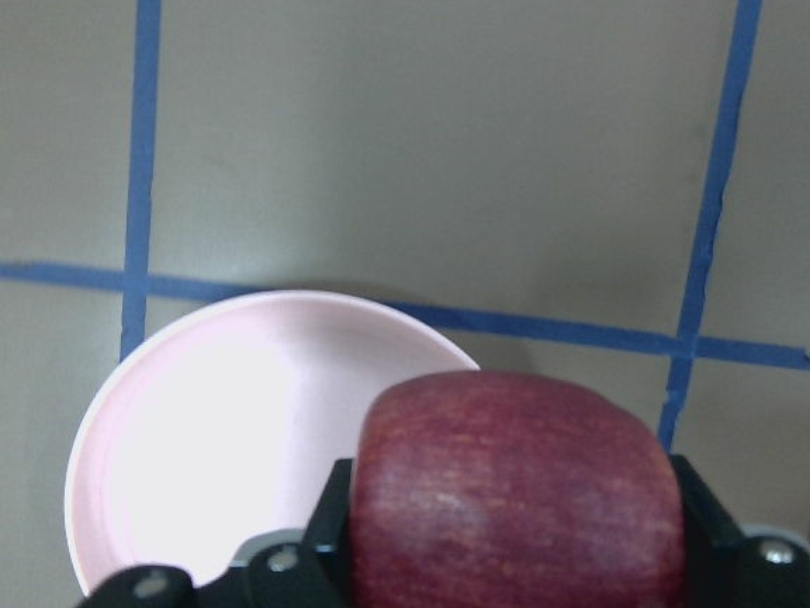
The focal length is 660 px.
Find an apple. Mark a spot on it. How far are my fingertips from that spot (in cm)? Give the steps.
Where the fingertips would meet: pixel (509, 492), depth ~ 15.9 cm
Apple: pixel (516, 524), depth ~ 12.4 cm
Ahead = object depth - fingertip depth = 12.4 - 15.9 = -3.5 cm
Right of the fingertips ~ -0.1 cm
Down from the fingertips ~ -0.3 cm
Total distance = sqrt(ahead**2 + right**2 + down**2) = sqrt((-3.5)**2 + (-0.1)**2 + (-0.3)**2) = 3.5 cm
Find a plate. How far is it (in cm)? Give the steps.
Location: (211, 439)
Edge pixels: (75, 571), (368, 301)
Span in the image = sqrt((368 - 75)**2 + (571 - 301)**2) = 398 px
Actual span ~ 16.8 cm
Distance = focal length * actual span / span in the image = 660 * 16.8 / 398 = 27.9 cm
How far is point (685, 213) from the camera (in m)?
0.282
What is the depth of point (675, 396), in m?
0.296
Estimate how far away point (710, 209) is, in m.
0.282
